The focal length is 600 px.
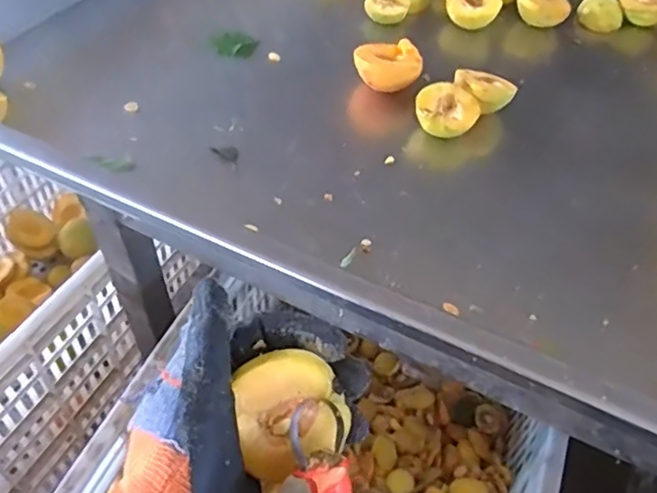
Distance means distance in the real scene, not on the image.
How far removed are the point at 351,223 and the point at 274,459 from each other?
0.254 metres

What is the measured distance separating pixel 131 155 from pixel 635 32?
0.633 meters

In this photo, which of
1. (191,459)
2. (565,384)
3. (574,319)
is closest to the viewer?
(191,459)

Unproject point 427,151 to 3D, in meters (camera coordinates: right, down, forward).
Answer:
(0.095, -0.091, 0.575)

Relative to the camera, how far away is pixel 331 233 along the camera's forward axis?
0.493 metres

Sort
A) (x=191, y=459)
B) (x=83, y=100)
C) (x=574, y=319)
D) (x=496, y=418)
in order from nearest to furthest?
(x=191, y=459) < (x=574, y=319) < (x=83, y=100) < (x=496, y=418)

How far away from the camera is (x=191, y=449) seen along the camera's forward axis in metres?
0.242

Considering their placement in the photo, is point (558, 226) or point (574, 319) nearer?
point (574, 319)

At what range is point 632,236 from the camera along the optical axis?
51.0cm

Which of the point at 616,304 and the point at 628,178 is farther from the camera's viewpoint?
the point at 628,178

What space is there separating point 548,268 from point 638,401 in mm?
153

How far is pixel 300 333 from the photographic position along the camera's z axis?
0.291m

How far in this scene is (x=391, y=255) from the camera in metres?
0.487

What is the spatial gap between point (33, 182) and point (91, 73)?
1.227 feet

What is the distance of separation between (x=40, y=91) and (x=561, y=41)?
60.3 cm

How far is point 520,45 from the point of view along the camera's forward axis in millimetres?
734

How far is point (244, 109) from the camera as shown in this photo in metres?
0.598

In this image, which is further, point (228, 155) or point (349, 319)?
point (228, 155)

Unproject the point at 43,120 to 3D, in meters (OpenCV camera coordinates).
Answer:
(-0.271, -0.120, 0.565)

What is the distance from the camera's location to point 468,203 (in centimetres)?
53.3

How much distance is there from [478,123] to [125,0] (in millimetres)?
468

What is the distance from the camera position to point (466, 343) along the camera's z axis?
1.225 ft

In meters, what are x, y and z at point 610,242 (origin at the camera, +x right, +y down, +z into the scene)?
(0.238, -0.003, 0.506)
